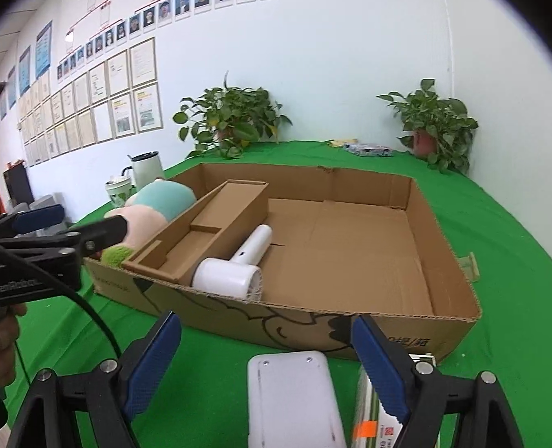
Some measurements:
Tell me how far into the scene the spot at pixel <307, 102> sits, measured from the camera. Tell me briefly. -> Maybe 46.1 inches.
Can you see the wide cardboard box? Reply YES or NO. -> YES
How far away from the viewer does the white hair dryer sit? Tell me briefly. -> The camera is 9.6 inches from the white hair dryer.
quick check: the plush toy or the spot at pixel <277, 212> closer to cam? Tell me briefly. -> The nearer one is the plush toy.
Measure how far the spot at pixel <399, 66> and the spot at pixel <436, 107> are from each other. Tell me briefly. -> About 12.7 inches.
